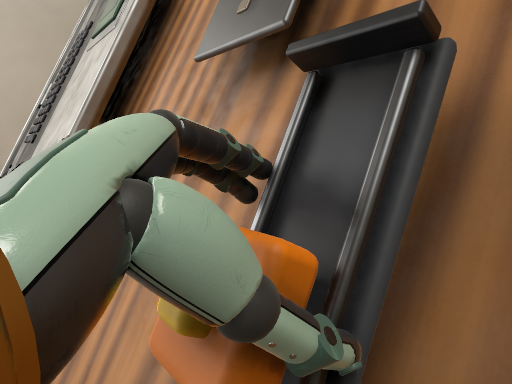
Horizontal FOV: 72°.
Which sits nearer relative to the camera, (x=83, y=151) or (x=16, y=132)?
(x=83, y=151)

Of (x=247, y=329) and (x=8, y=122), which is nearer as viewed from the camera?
(x=247, y=329)

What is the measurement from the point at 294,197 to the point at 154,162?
0.095m

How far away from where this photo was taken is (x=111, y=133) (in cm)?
8.8

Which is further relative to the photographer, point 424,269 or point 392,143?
point 424,269

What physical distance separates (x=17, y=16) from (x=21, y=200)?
1.862 meters

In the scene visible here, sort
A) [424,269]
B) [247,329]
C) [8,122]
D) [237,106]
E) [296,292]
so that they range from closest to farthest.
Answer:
[247,329] → [296,292] → [424,269] → [237,106] → [8,122]

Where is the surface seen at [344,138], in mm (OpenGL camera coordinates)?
(41, 25, -165)

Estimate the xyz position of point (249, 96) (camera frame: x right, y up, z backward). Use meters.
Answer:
(-0.006, 0.090, -0.334)

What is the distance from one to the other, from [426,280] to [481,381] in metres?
0.042

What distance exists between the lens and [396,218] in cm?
13.3

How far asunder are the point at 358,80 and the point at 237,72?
222mm

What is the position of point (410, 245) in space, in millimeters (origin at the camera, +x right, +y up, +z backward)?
(74, -26, -170)

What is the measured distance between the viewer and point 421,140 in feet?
0.453

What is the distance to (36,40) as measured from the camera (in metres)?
1.526

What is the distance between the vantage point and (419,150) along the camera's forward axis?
0.137 metres

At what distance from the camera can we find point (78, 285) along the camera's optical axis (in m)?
0.058

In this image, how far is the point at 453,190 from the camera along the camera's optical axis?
16.5 cm

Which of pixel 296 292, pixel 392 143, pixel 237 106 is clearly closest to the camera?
pixel 296 292

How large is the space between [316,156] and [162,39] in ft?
1.841

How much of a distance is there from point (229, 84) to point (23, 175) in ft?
1.075

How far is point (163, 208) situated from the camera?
0.250ft

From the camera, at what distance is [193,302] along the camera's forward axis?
0.266 feet
